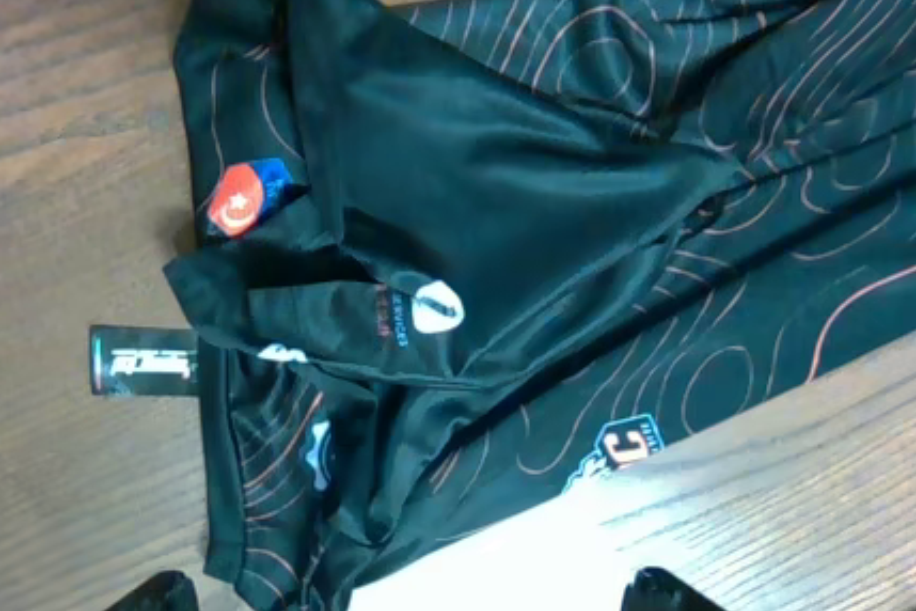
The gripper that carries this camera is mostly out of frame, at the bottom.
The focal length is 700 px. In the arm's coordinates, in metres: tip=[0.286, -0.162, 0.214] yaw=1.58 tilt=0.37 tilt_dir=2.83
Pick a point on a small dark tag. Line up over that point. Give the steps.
Small dark tag: at (144, 366)
Spot straight below the gripper: (353, 386)
Error right in the picture: about -0.092 m
Error up in the picture: about 0.008 m
Picture right, in the arm's axes = (cos(yaw), sin(yaw)) = (cos(1.58), sin(1.58)) = (-0.009, 1.000)
Picture up, in the arm's axes = (-sin(yaw), cos(yaw)) = (-1.000, -0.009)
Move = error right * picture right + error up * picture up = -0.092 * (-0.009, 1.000) + 0.008 * (-1.000, -0.009) = (-0.007, -0.092) m
Target = tip + move = (0.286, -0.162) + (-0.007, -0.092) = (0.279, -0.254) m
Length of the move = sqrt((-0.007)^2 + (-0.092)^2) = 0.092 m
Lined up before moving (within 0.02 m)? 0.092 >= 0.02, so no
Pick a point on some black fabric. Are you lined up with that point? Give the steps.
Black fabric: at (714, 169)
Spot straight below the gripper: (353, 386)
Error right in the picture: about 0.154 m
Error up in the picture: about 0.095 m
Picture right, in the arm's axes = (cos(yaw), sin(yaw)) = (cos(1.58), sin(1.58)) = (-0.009, 1.000)
Picture up, in the arm's axes = (-sin(yaw), cos(yaw)) = (-1.000, -0.009)
Move = error right * picture right + error up * picture up = 0.154 * (-0.009, 1.000) + 0.095 * (-1.000, -0.009) = (-0.096, 0.153) m
Target = tip + move = (0.286, -0.162) + (-0.096, 0.153) = (0.190, -0.009) m
Length of the move = sqrt((-0.096)^2 + 0.153^2) = 0.181 m
Lined up (within 0.02 m)? 0.181 >= 0.02, so no
